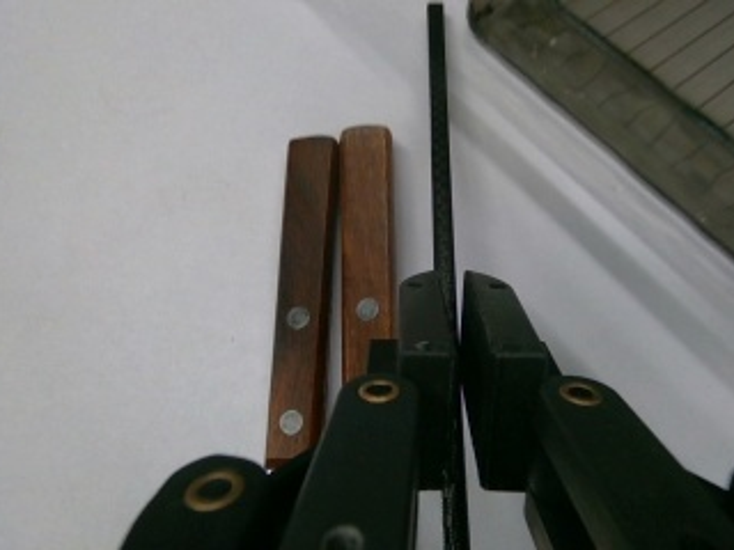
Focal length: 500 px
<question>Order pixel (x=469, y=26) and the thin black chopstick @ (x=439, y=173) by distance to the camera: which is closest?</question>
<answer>The thin black chopstick @ (x=439, y=173).</answer>
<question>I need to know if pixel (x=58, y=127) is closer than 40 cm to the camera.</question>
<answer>Yes.</answer>
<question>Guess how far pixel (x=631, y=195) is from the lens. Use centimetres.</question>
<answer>14.7 cm.</answer>
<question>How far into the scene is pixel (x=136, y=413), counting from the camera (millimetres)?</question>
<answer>135 mm.</answer>
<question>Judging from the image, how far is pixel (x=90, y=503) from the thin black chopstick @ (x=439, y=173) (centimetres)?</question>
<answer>12.5 cm.</answer>
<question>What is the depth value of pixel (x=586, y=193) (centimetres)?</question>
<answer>14.8 cm.</answer>
